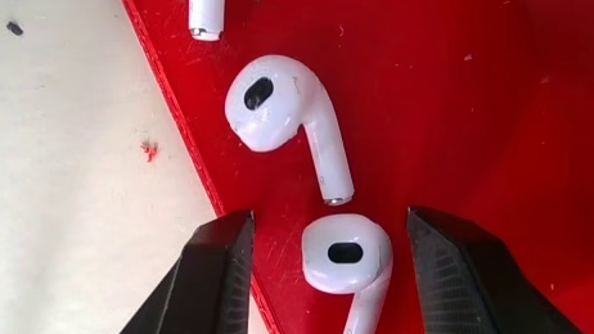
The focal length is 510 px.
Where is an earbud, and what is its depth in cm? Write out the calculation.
Position in the image: (345, 248)
Endpoints: (314, 287), (387, 287)
Size in pixels = 387 - 314 = 73 px
True size ~ 1.4 cm
Distance = focal length * true size / size in pixels = 510 * 1.4 / 73 = 9.8 cm
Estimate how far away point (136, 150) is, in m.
0.105
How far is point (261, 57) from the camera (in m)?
0.094
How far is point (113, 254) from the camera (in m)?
0.112
